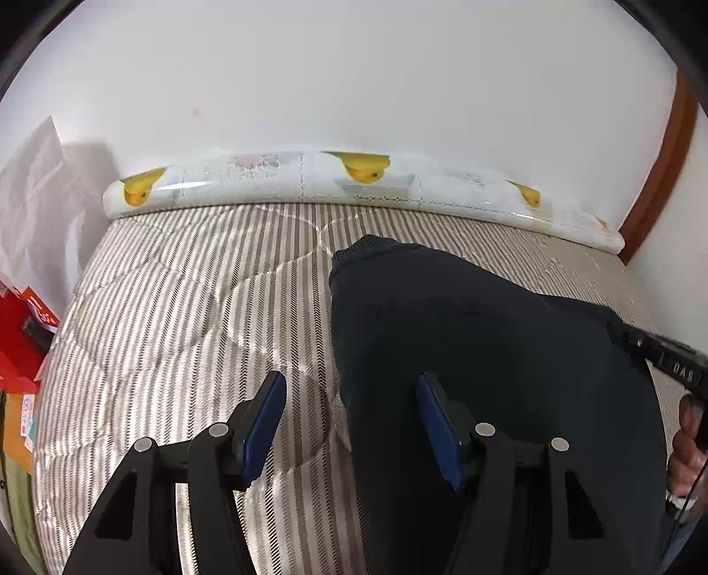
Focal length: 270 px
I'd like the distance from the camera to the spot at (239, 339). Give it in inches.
6.5 inches.

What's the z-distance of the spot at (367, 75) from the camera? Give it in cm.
20.7 centimeters.

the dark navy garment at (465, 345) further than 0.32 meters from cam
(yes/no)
No.

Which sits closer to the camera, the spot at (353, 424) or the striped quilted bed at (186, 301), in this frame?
The spot at (353, 424).

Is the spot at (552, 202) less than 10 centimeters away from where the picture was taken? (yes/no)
No.

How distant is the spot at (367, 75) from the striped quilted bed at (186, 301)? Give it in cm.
27.4 centimeters.

